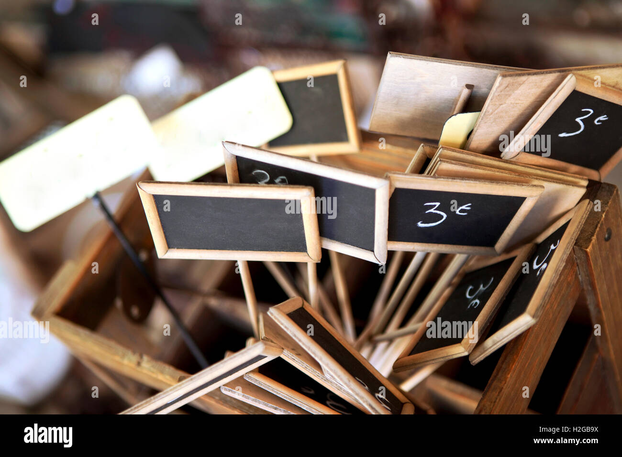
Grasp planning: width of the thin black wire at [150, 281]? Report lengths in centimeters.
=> 0.4 cm.
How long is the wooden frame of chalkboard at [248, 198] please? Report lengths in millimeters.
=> 93 mm.
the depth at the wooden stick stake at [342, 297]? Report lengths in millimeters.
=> 549 mm.
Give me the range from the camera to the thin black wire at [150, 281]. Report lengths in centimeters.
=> 54.4 cm.
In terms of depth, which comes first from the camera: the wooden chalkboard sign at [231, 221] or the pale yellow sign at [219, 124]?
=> The wooden chalkboard sign.
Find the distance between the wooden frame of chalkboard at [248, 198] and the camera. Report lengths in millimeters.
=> 400 mm.
